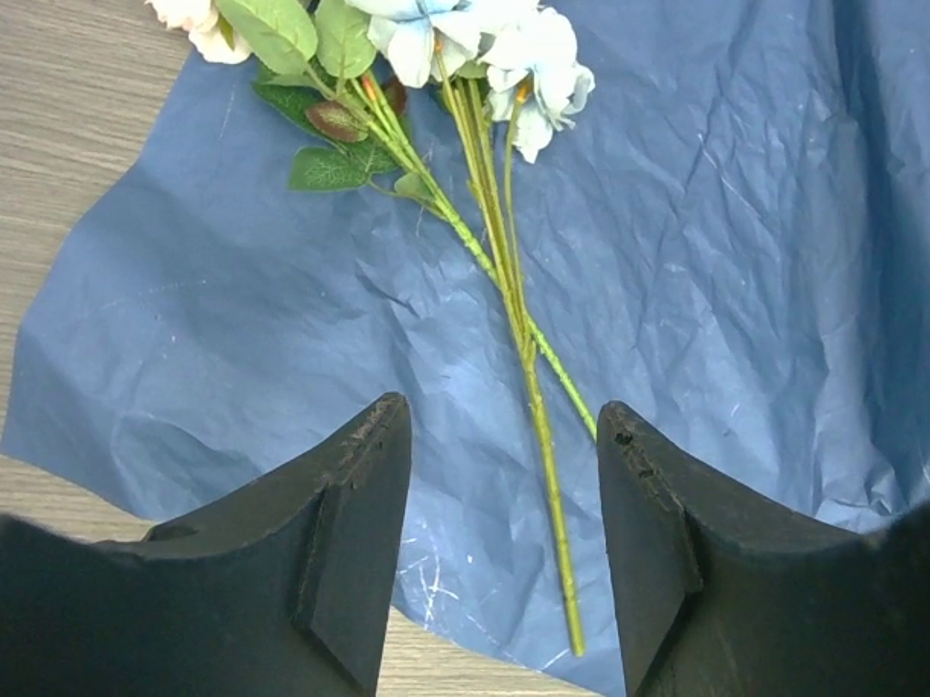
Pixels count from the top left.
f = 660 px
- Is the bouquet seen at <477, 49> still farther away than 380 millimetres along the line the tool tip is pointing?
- no
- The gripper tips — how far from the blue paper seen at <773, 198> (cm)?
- I estimate 31.1 centimetres.
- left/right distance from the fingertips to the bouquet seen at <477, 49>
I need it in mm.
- Close to 13 millimetres to the left.
